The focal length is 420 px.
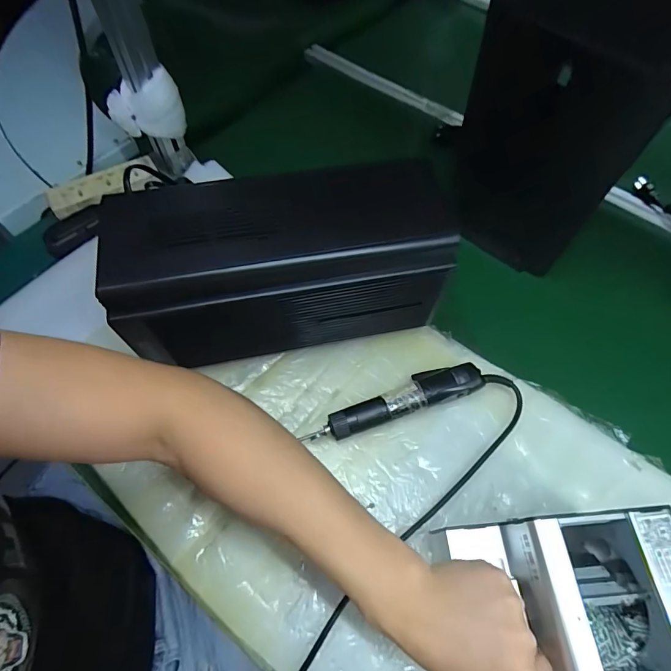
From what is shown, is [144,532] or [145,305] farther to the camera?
[144,532]

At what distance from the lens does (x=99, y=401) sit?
0.925 ft

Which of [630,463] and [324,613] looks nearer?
[324,613]

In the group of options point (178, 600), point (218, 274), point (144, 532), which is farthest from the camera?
point (178, 600)

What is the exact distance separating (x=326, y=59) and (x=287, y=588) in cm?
105.3

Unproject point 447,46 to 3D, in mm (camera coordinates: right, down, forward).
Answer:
(325, -836, 1208)

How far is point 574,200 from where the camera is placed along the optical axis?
0.55 meters

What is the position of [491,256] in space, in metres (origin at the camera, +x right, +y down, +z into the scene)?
(0.245, -0.125, 0.655)

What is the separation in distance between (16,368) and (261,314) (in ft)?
0.74

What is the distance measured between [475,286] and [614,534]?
0.40 meters

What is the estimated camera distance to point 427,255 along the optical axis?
0.43 m

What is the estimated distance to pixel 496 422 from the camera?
51.1 centimetres

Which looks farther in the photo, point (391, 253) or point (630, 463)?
point (630, 463)

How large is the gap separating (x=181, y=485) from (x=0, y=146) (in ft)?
2.38

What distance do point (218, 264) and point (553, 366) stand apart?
568mm

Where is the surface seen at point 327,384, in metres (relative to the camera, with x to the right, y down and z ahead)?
(-0.011, 0.065, 0.548)

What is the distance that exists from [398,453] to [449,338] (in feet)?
0.58

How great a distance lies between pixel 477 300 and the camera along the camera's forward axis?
27.12 inches

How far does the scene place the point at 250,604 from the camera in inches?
17.04

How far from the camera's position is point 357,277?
0.42 metres

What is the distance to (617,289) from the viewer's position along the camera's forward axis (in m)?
0.64

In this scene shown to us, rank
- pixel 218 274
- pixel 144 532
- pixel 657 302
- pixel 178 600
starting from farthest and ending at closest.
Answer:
pixel 657 302 > pixel 178 600 > pixel 144 532 > pixel 218 274

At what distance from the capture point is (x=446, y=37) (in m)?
1.17
